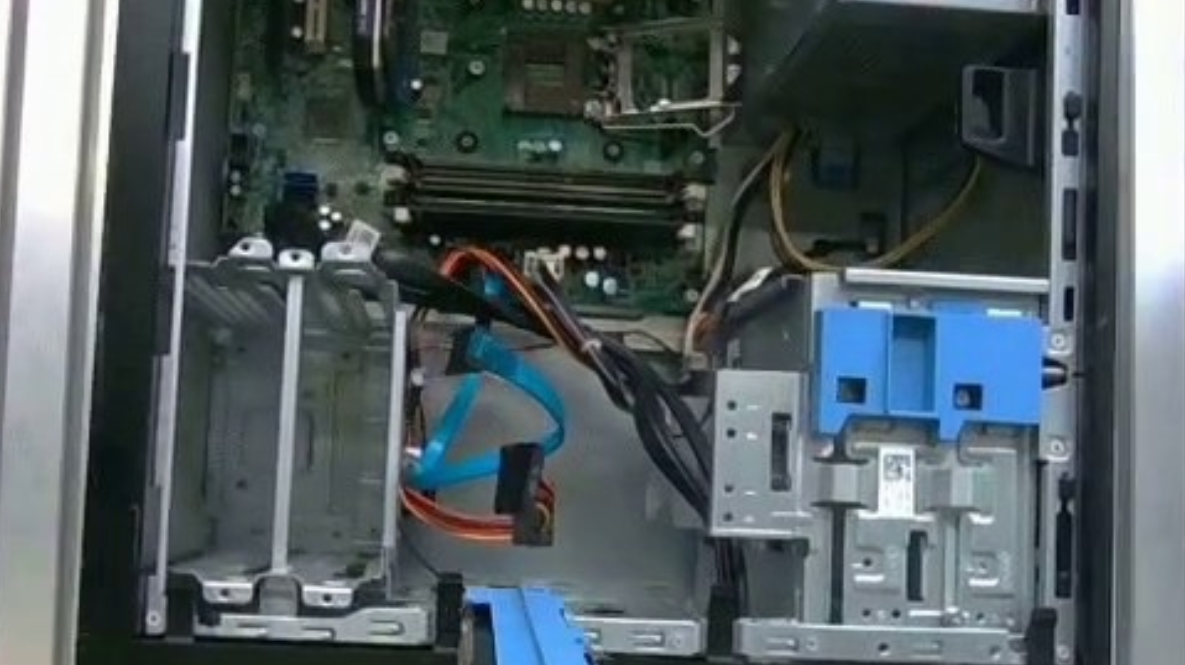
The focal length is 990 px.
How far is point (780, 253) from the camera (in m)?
0.480
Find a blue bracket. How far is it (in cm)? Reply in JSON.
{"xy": [948, 367], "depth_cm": 34.5}
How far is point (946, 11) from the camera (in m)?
0.367
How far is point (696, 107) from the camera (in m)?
0.481
